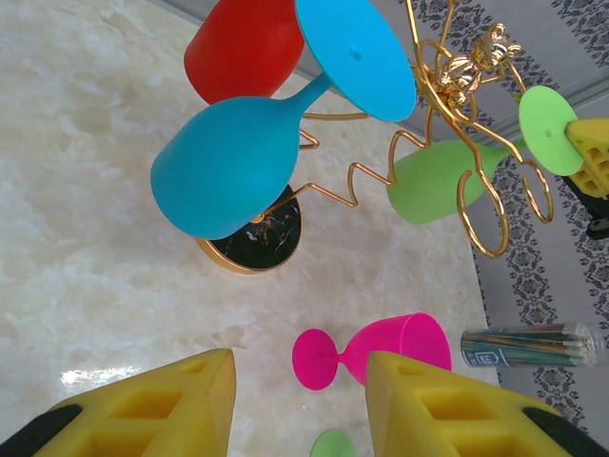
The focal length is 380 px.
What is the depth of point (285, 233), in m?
0.486
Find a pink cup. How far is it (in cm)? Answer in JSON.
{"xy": [415, 335], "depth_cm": 38.8}
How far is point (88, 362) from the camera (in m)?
0.330
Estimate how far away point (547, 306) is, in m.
0.746
